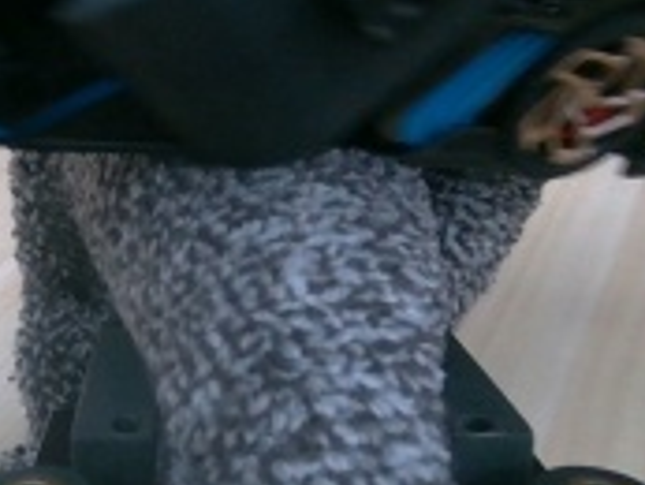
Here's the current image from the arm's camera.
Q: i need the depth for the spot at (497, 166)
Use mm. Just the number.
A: 98
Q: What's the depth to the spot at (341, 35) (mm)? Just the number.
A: 69
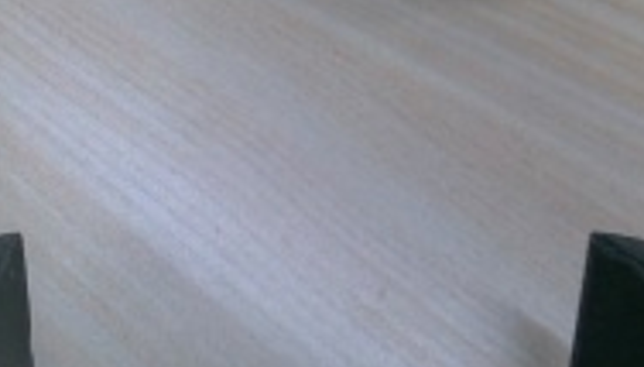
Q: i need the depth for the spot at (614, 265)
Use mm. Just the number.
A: 86
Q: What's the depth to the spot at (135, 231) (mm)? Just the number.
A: 123
